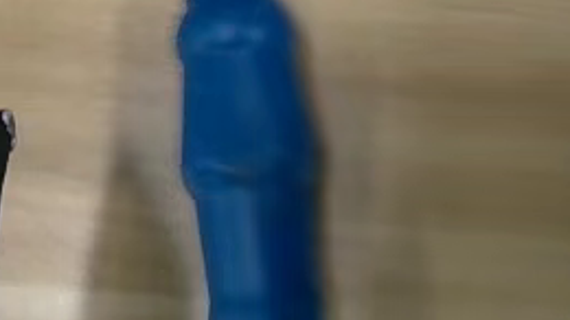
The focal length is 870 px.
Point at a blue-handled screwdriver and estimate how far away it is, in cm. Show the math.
Pixel: (257, 316)
Endpoints: (206, 294), (321, 283)
Span in pixels = sqrt((321 - 206)**2 + (294 - 283)**2) = 116 px
Actual span ~ 1.8 cm
Depth = focal length * actual span / span in pixels = 870 * 1.8 / 116 = 13.5 cm
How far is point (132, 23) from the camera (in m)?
0.149
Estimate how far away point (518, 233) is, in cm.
13.1
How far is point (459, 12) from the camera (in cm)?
14.2
